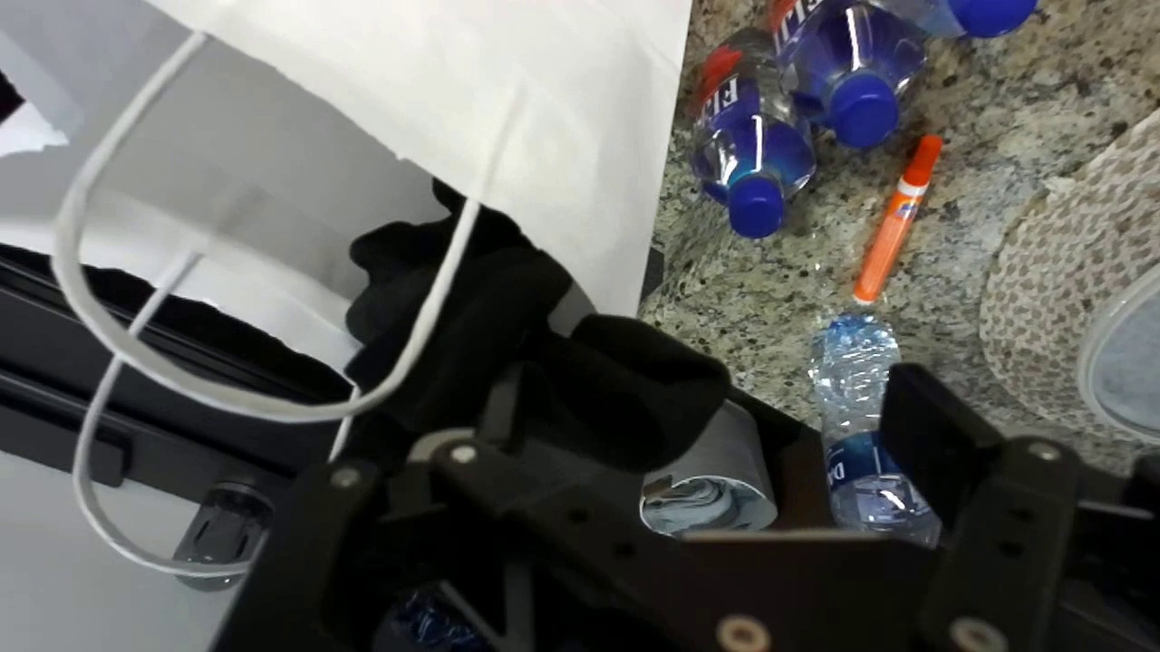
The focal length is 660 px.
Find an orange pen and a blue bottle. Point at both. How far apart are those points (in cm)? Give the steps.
Orange pen: pixel (916, 179), depth ~ 39.4 cm
Blue bottle: pixel (755, 164), depth ~ 38.4 cm
Offset in the image plane ~ 9.9 cm
Depth offset = 39.4 - 38.4 = 1.0 cm
Distance = sqrt(offset in the image plane**2 + depth offset**2) = sqrt(9.9**2 + 1.0**2) = 10.0 cm
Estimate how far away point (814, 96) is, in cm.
35.5
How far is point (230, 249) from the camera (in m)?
0.26
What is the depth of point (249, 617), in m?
0.08
